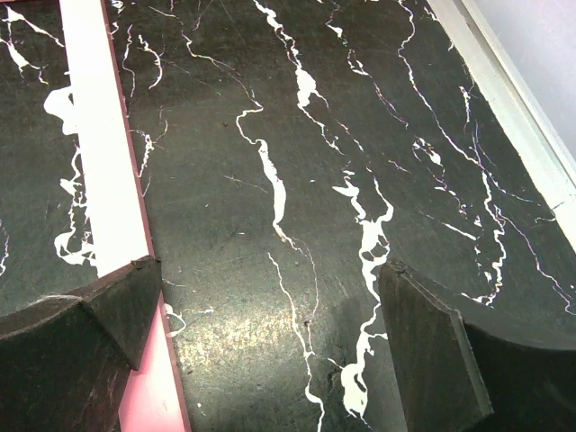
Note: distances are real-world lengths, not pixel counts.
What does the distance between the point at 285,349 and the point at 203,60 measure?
16.5 cm

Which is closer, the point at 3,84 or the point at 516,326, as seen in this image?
the point at 516,326

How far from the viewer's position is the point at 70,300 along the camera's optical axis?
97 mm

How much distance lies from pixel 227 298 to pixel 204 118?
0.321 ft

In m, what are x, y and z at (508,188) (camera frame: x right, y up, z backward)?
(0.124, 0.015, -0.219)

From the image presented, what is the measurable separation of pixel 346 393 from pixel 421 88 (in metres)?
0.18

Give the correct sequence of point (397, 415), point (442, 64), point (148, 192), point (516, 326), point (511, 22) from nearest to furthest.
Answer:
point (516, 326) → point (397, 415) → point (148, 192) → point (442, 64) → point (511, 22)

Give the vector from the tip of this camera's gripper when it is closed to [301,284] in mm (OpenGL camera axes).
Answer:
(14, -13, -31)

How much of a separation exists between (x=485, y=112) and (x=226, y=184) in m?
0.17

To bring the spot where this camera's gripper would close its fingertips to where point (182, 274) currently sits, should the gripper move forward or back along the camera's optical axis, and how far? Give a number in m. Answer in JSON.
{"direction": "forward", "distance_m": 0.026}

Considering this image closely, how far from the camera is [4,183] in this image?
0.18 m

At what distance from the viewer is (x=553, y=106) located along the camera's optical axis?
0.885ft

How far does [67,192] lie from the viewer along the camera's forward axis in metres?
0.18

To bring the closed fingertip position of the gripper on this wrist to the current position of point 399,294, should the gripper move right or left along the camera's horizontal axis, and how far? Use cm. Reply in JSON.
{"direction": "right", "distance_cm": 4.4}

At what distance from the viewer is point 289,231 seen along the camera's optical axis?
190 millimetres

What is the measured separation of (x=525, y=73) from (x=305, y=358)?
10.26 inches

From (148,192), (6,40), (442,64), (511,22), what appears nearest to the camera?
(148,192)

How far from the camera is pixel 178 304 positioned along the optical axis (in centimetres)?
16.9

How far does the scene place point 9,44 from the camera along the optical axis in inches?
8.35

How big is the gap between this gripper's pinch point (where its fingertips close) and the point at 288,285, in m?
0.03

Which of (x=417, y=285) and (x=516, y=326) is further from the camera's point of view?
(x=417, y=285)

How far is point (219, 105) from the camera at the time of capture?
214 mm

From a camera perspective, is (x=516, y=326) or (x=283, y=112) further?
(x=283, y=112)

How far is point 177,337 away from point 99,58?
154 mm

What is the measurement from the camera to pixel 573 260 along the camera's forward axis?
0.674 ft

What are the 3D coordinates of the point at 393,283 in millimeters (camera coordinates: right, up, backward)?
(35, -22, -130)

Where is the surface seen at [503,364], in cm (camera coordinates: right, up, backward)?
(3.7, -2.5, -6.6)
